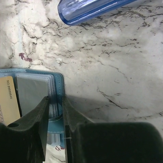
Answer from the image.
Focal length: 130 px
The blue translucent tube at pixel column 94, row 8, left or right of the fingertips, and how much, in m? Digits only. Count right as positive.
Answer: 0.028
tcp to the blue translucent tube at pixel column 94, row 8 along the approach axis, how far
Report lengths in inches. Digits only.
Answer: 0.5
